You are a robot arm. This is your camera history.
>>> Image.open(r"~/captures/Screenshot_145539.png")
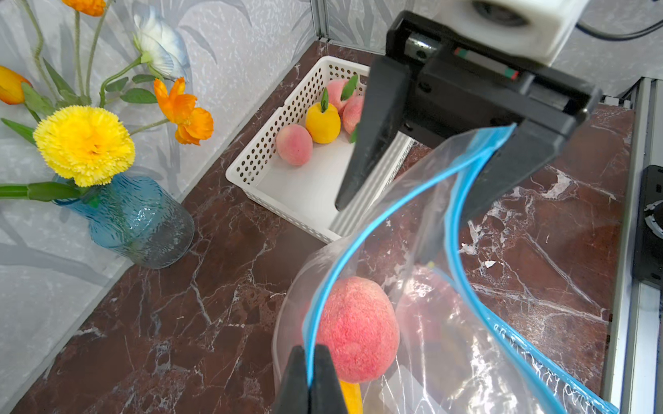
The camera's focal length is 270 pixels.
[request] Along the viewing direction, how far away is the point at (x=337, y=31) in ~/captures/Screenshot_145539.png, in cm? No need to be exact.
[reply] Looks like 81 cm.
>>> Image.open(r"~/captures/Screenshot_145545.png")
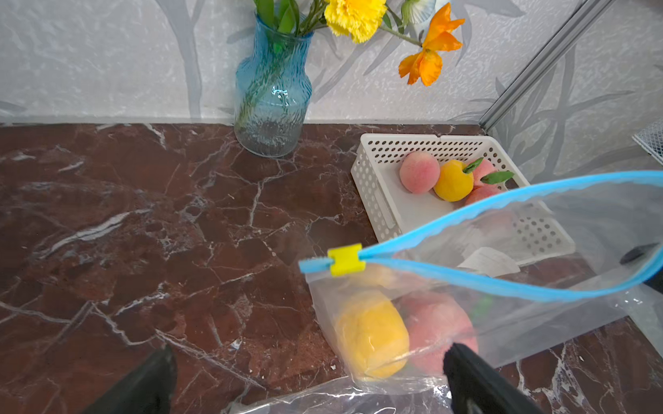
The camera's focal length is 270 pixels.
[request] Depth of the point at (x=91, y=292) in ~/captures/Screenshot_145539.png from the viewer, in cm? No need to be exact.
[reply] That's 47 cm.
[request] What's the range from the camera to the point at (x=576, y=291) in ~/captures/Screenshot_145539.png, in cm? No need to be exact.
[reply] That's 41 cm.
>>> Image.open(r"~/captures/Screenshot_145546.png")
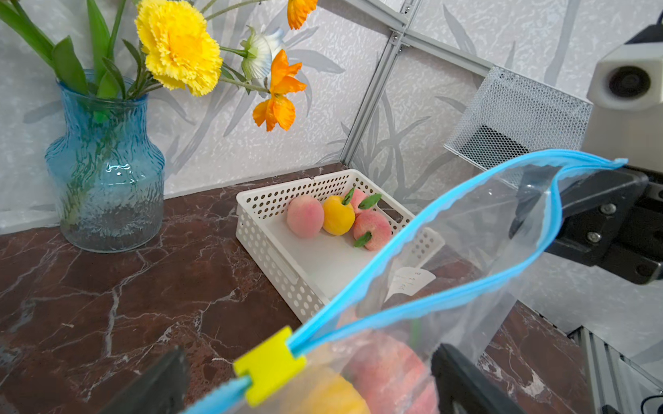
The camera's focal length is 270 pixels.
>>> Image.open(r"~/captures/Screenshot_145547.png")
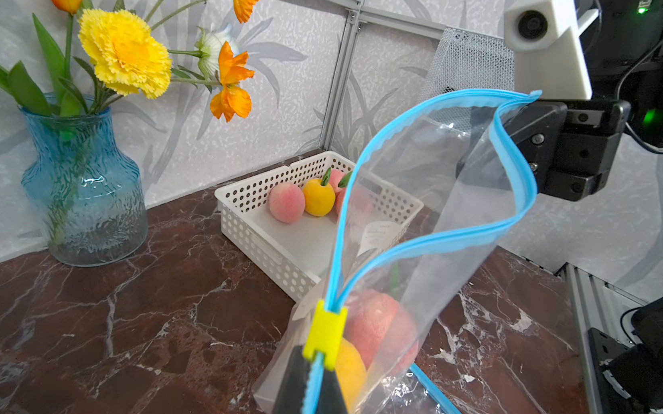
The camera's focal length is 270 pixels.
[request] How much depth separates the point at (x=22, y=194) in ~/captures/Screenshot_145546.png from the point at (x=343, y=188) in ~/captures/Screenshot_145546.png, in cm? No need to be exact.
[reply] About 34 cm.
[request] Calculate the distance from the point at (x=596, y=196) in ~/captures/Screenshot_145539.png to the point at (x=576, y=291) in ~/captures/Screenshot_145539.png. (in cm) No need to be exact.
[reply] It comes to 17 cm.
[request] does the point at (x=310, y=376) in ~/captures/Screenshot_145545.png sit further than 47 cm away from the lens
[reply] No
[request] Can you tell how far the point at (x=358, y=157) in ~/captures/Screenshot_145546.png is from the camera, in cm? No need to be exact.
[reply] Approximately 93 cm.
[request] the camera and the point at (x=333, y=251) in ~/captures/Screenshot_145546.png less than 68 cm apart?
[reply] Yes
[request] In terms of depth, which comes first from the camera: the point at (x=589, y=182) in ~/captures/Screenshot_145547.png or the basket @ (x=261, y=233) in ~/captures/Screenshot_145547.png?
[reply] The point at (x=589, y=182) in ~/captures/Screenshot_145547.png.
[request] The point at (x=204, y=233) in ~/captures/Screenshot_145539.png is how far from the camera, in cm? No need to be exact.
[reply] I'd estimate 51 cm.
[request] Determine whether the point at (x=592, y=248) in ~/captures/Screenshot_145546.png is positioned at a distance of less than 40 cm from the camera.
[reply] Yes
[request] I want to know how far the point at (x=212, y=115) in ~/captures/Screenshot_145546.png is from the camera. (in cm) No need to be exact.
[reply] About 49 cm from the camera.
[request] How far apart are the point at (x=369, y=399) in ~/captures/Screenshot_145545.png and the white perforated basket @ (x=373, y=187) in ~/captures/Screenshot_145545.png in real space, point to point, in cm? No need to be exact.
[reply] It comes to 28 cm.
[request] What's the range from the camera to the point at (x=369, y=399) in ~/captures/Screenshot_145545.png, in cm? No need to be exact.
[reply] Maybe 33 cm.
